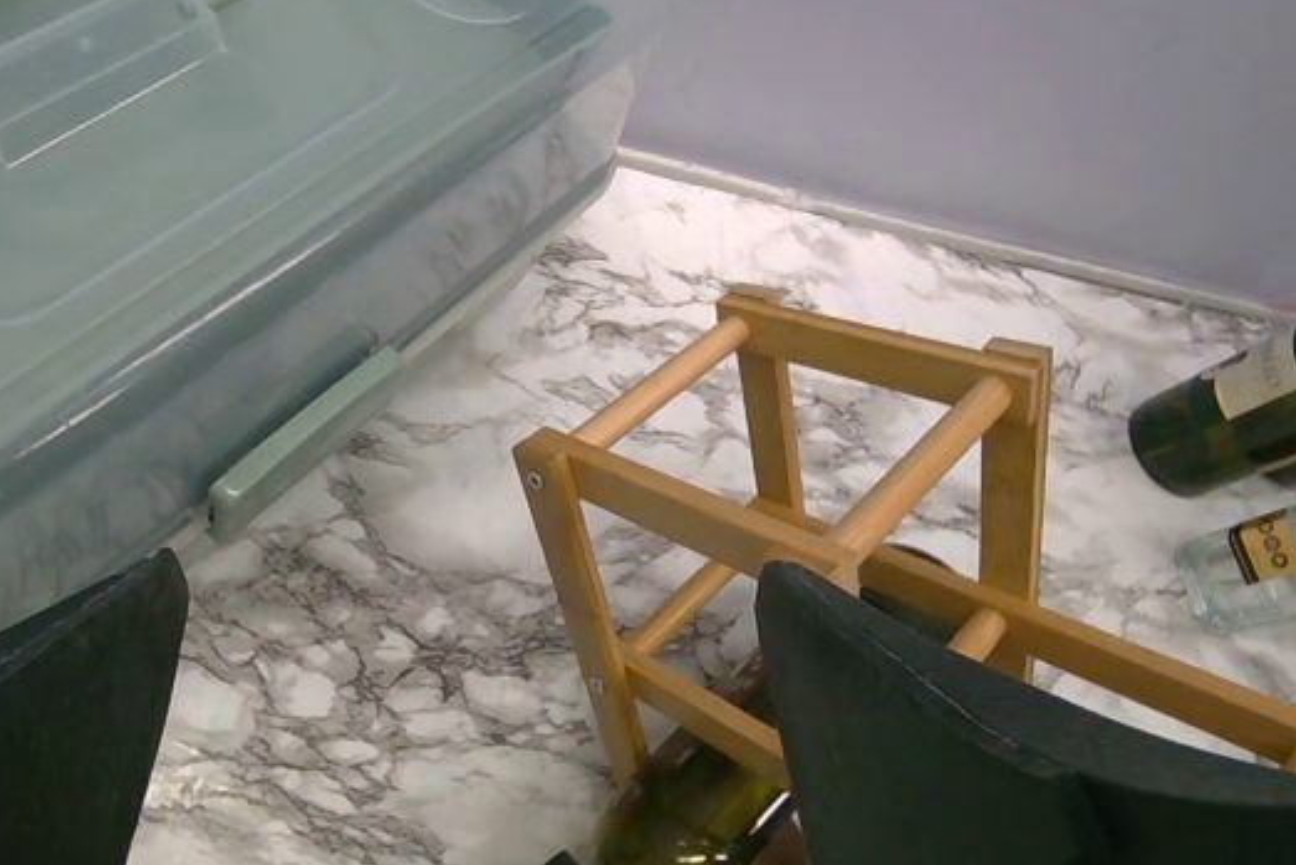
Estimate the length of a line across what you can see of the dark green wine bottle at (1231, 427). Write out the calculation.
Real span ≈ 6.9 cm
Edges: (1206, 371), (1253, 473)
Apparent span = √((1253 - 1206)² + (473 - 371)²) = 112 px
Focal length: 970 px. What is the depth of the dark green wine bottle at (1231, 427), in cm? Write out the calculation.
Distance from the camera = focal length × real span / apparent span = 970 × 6.9 / 112 = 59.8 cm
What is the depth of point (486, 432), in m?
0.52
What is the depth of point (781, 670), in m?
0.14
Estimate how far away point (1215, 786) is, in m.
0.06
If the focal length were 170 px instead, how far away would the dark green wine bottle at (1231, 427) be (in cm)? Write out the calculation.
Distance from the camera = focal length × real span / apparent span = 170 × 6.9 / 112 = 10.5 cm
